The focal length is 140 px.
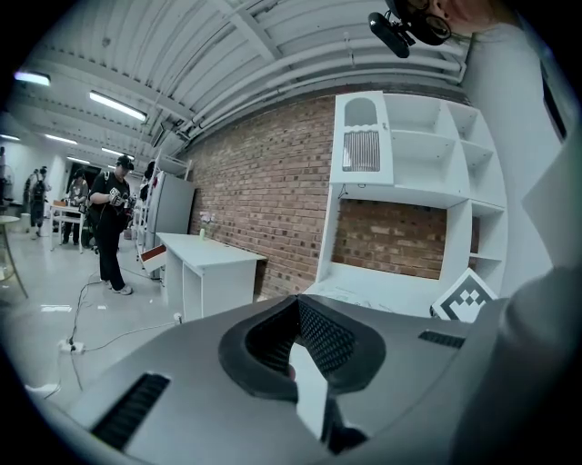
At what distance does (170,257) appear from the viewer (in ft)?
3.449

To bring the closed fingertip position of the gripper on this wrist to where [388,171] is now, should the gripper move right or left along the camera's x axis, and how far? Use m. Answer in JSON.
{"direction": "right", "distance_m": 0.420}

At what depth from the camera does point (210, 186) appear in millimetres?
1671

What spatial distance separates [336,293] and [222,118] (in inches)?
96.18

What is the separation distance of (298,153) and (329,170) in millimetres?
335

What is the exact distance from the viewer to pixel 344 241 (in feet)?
2.932

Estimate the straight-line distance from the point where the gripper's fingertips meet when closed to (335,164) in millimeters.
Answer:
685

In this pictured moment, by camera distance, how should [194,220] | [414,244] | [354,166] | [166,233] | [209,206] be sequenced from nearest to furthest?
1. [354,166]
2. [414,244]
3. [166,233]
4. [209,206]
5. [194,220]

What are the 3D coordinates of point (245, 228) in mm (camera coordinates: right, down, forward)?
(-470, -25, 1299)

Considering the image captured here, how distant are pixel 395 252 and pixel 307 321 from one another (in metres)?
0.908

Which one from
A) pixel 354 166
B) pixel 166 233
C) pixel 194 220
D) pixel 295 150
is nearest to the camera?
pixel 354 166

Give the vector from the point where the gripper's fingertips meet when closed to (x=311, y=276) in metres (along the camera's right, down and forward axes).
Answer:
(0.126, 0.284, 0.869)

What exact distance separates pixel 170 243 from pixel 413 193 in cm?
167.3

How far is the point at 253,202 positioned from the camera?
127.8 centimetres

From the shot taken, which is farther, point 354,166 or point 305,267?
point 305,267

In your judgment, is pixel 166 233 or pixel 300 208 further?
pixel 166 233

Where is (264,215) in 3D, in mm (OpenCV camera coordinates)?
(-260, -137, 1207)

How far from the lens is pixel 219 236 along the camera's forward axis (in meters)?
1.470

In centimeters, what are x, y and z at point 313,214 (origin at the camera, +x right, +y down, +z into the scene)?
(14.9, -12.1, 101.1)

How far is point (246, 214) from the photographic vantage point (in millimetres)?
1301

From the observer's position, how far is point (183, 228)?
5.515 feet

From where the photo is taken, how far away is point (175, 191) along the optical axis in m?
1.510

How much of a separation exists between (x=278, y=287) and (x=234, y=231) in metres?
0.735

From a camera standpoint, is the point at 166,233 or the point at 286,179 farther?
the point at 166,233

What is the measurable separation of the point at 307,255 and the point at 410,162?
3.137 feet

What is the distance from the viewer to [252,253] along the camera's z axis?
1170mm

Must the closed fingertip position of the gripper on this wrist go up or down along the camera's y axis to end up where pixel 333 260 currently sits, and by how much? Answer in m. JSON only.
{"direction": "down", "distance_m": 0.149}
